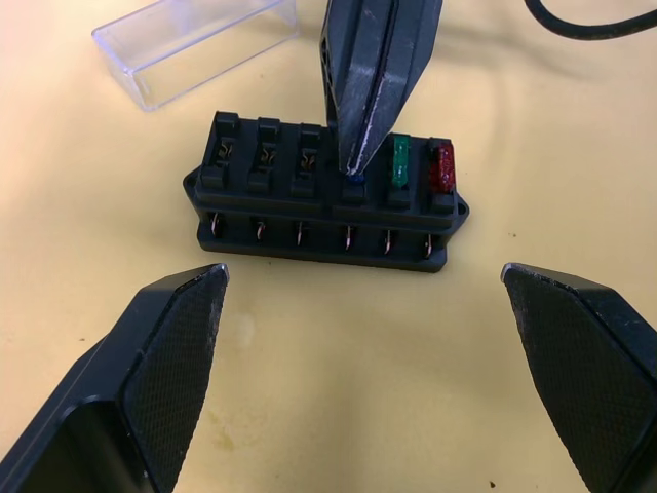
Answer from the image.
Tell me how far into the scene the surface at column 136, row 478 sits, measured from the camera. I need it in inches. Approximately 2.4 inches.
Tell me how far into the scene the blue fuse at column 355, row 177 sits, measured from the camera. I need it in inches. Approximately 5.0 inches.
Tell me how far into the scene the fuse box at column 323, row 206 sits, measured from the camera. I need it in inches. Approximately 5.2 inches.
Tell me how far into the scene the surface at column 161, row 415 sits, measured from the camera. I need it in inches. Approximately 2.5 inches.
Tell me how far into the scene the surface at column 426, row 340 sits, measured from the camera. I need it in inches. Approximately 5.3 inches.
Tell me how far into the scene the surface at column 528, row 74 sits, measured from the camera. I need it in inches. Approximately 7.7 inches.
